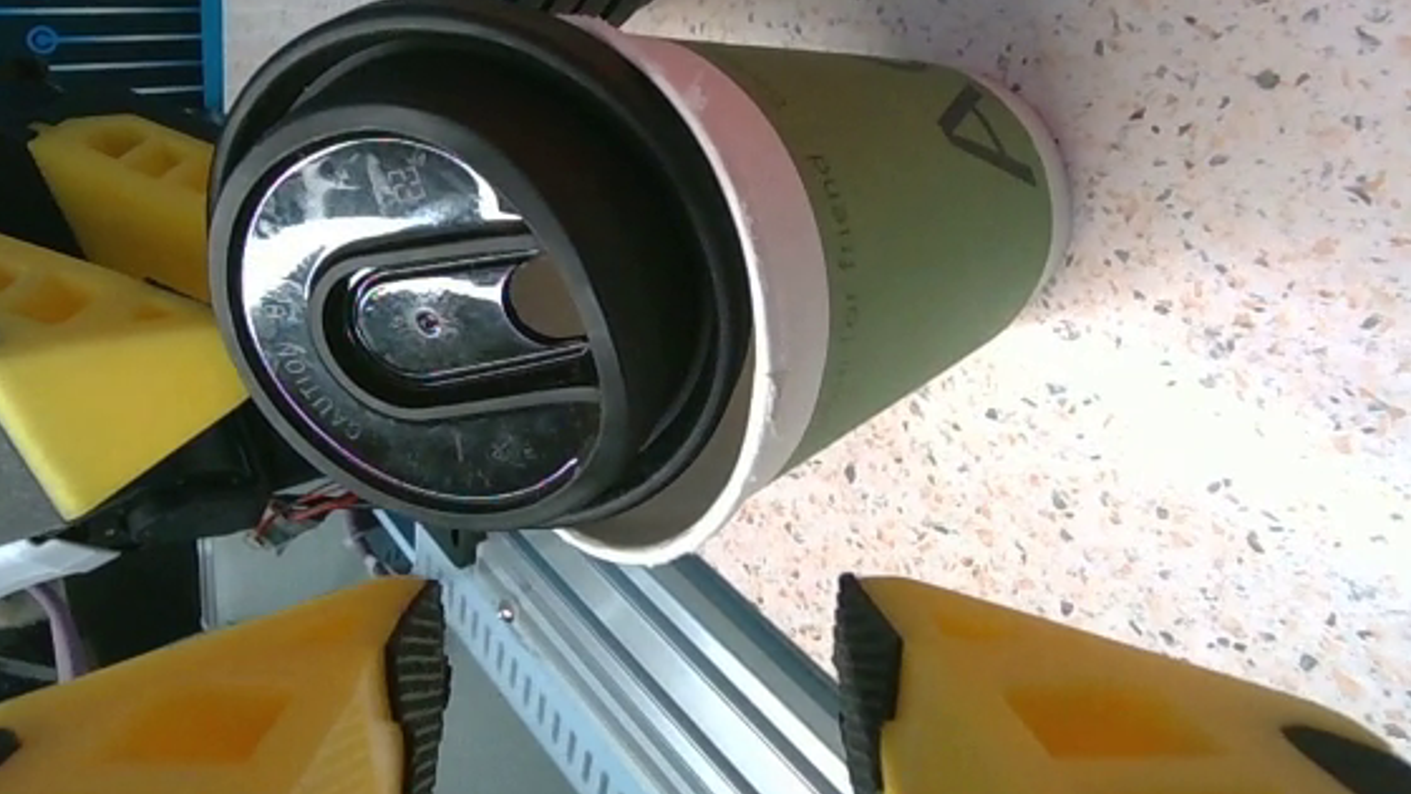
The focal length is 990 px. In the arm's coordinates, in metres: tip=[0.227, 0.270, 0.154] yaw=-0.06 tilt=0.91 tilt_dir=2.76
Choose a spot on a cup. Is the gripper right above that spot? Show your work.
Cup: at (898, 248)
Going straight down, the gripper lands at: (1242, 338)
Offset right in the picture ≈ -0.024 m
Offset up in the picture ≈ 0.024 m
Picture right, in the arm's axes = (cos(yaw), sin(yaw)) = (cos(-0.06), sin(-0.06)) = (0.998, -0.060)
Picture up, in the arm's axes = (-sin(yaw), cos(yaw)) = (0.060, 0.998)
Move = offset right × picture right + offset up × picture up = -0.024 × (0.998, -0.060) + 0.024 × (0.060, 0.998) = (-0.023, 0.025) m
Goal = tip + move = (0.227, 0.270) + (-0.023, 0.025) = (0.204, 0.295) m
Distance to move = √((-0.023)² + 0.025²) = 0.034 m
Lined up (within 0.02 m)? 0.034 ≥ 0.02, so no
